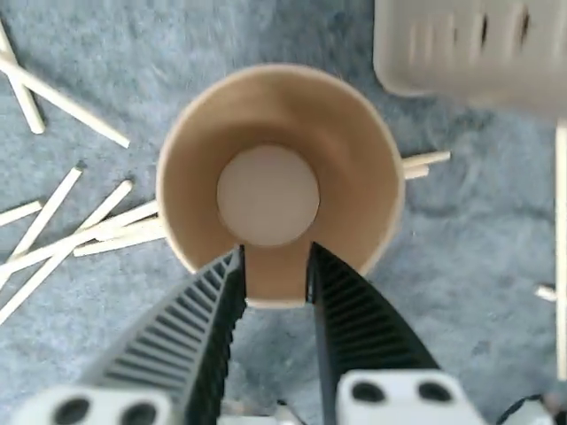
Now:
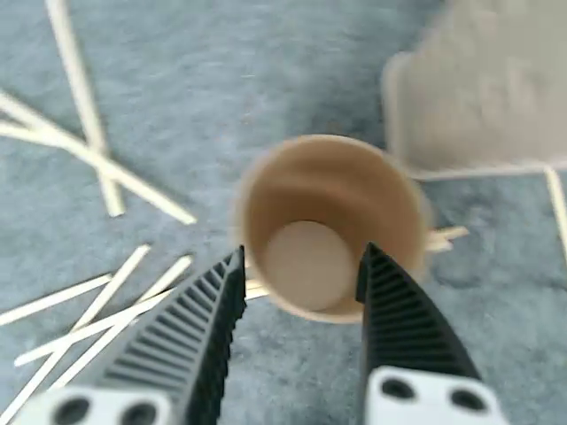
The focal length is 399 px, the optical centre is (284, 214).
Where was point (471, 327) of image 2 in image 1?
[440, 256]
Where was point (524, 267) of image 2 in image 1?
[506, 197]
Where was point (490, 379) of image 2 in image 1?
[453, 302]
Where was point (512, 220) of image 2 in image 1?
[504, 145]
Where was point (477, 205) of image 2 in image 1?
[467, 130]
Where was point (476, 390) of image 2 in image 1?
on the gripper
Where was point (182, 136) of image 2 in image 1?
[109, 31]
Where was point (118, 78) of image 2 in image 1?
out of view
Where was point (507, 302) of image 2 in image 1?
[482, 232]
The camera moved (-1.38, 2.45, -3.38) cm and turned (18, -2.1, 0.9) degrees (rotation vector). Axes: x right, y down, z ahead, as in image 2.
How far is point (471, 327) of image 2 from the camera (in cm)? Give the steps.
In image 1: (440, 256)
Lens distortion: small
Corrected for the turn = (440, 256) rotated by (-18, 2.1, -0.9) degrees = (474, 391)
Disparity in y = 391 − 327 = 64 px
Pixels from centre = 391 − 214 = 177 px
Depth = (focal length × move down − pixels from centre × move ahead) ÷ disparity = (399 × 2.45 − 177 × (-3.38)) ÷ 64 = (977.55 − (-598.26)) ÷ 64 = 1575.81 ÷ 64 = 24.6 cm
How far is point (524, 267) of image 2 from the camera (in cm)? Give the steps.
In image 1: (506, 197)
Lens distortion: small
Corrected for the turn = (506, 197) rotated by (-18, 2.1, -0.9) degrees = (535, 322)
Disparity in y = 322 − 267 = 55 px
Pixels from centre = 322 − 214 = 108 px
Depth = (focal length × move down − pixels from centre × move ahead) ÷ disparity = (399 × 2.45 − 108 × (-3.38)) ÷ 55 = (977.55 − (-365.04)) ÷ 55 = 1342.59 ÷ 55 = 24.4 cm
